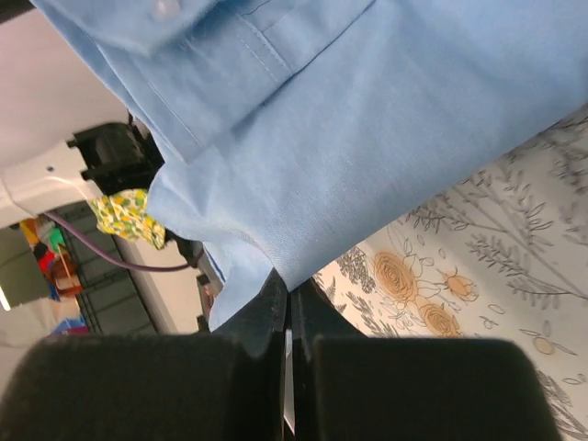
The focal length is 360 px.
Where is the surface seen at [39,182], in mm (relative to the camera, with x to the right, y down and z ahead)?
(-295, -49, 414)

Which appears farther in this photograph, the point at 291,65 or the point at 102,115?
the point at 102,115

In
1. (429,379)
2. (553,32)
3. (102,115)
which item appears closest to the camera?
(429,379)

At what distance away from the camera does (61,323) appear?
7.555 feet

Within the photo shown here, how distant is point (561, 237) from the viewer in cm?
14.8

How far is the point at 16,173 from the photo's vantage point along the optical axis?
1.349ft

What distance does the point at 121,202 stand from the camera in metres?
0.888

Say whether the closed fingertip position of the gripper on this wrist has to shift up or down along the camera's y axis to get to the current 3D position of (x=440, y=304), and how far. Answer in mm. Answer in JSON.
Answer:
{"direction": "down", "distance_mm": 31}

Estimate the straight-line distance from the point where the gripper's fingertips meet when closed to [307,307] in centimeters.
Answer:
5.5

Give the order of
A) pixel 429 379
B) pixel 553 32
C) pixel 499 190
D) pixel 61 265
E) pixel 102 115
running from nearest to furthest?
pixel 429 379
pixel 553 32
pixel 499 190
pixel 102 115
pixel 61 265

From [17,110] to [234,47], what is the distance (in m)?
0.716

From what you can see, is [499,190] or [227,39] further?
[499,190]

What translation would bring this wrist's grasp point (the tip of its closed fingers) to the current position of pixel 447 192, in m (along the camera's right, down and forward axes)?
(0.081, -0.036, 0.038)

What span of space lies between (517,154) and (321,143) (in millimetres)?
87

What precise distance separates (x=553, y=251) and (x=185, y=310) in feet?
7.790

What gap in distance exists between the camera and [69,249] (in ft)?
7.715

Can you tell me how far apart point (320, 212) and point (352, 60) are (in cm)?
5.8

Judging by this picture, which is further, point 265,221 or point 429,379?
point 265,221

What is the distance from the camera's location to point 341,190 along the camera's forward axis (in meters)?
0.123

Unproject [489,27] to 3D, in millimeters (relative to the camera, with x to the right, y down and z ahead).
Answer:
(66, -67, 121)

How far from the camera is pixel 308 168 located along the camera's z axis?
12.8 cm

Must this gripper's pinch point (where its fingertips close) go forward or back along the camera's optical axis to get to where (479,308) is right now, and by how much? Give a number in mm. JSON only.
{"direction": "forward", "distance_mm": 51}

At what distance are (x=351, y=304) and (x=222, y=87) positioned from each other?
23.8 cm

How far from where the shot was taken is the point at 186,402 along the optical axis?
0.030 metres

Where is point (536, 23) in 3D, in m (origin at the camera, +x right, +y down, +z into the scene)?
(0.078, -0.065, 0.115)

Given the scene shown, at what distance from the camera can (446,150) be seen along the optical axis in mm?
121

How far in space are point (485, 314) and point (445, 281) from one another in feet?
0.091
